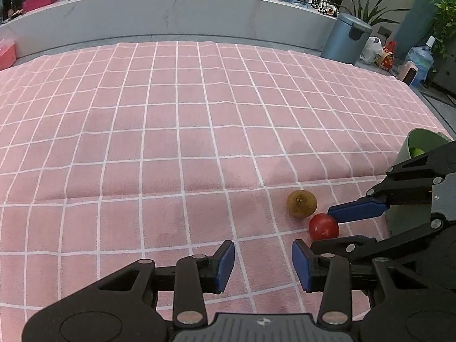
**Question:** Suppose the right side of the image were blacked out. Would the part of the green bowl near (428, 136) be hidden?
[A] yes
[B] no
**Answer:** [A]

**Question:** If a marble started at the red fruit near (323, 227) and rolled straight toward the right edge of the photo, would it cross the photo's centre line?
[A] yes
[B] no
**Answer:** [B]

